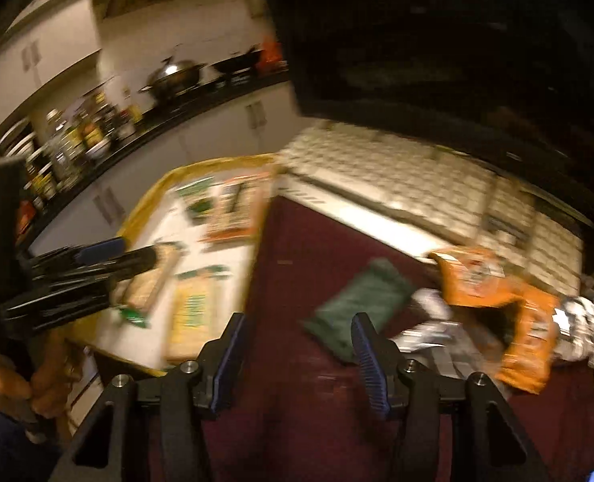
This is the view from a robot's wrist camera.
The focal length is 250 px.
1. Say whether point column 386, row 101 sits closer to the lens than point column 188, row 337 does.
Nope
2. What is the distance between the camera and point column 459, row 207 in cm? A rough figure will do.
22
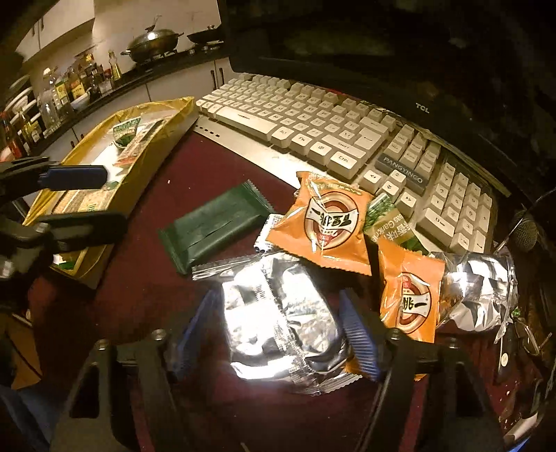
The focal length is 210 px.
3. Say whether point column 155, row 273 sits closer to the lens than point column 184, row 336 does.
Nope
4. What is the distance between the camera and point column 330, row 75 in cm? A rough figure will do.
23
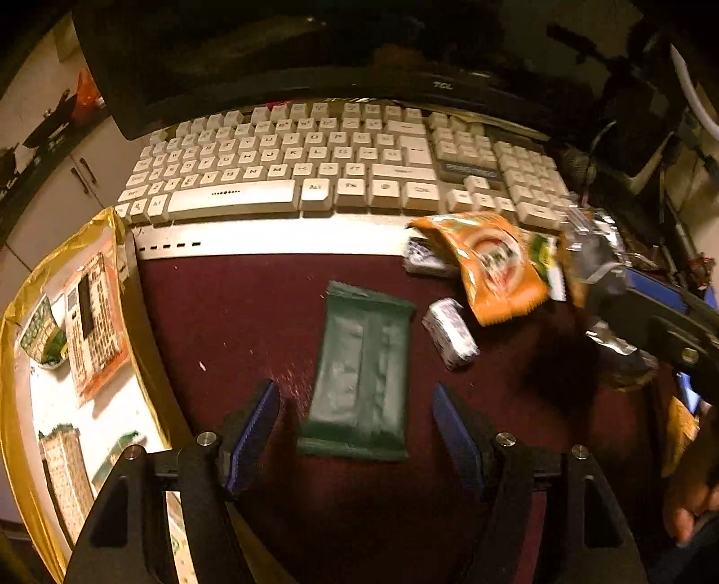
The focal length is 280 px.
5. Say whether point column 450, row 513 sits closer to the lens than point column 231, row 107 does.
Yep
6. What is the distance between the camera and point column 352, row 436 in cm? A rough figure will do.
12
